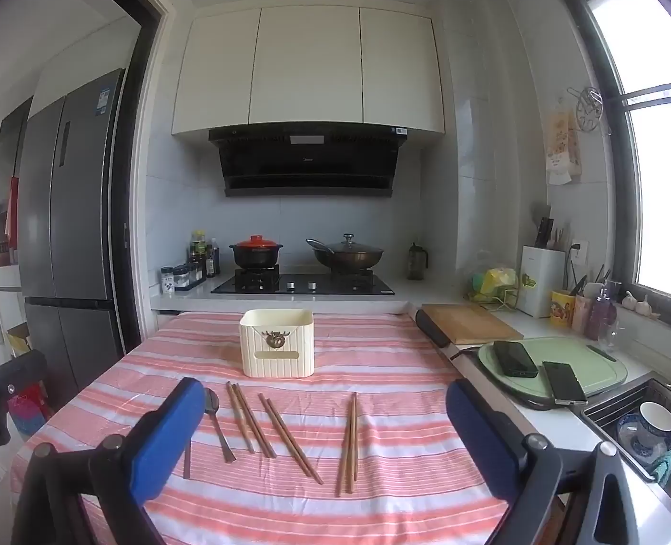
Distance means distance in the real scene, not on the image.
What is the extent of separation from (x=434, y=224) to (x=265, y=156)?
903 millimetres

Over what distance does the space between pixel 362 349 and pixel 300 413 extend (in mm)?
320

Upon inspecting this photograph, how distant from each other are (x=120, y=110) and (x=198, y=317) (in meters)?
0.932

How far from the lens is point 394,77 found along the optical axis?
44.35 inches

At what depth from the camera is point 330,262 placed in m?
1.267

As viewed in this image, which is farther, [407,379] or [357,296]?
[357,296]

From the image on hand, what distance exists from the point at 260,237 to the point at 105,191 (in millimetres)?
751

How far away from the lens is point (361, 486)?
31.8 cm

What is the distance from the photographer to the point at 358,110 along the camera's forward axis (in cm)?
115.1

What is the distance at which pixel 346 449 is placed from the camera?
398mm

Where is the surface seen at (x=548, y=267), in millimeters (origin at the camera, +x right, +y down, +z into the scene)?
(753, -32, 837)

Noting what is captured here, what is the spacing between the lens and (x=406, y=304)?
1.079 m

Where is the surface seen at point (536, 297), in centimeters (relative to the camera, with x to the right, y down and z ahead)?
(72.3, 7.6, 87.0)

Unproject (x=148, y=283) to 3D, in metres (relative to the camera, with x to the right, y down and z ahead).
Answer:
(-0.753, 0.034, 1.012)

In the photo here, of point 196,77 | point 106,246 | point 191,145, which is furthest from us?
point 191,145

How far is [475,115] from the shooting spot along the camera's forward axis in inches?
41.78

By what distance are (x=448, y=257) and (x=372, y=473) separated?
1063mm

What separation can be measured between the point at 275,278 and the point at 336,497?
1.117 m

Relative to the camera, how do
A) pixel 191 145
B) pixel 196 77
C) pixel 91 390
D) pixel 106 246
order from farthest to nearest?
pixel 191 145, pixel 196 77, pixel 106 246, pixel 91 390

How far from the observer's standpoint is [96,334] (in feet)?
3.176

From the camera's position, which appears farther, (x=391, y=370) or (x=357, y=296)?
(x=357, y=296)

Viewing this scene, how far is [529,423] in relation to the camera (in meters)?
0.339

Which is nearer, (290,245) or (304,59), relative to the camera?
(304,59)
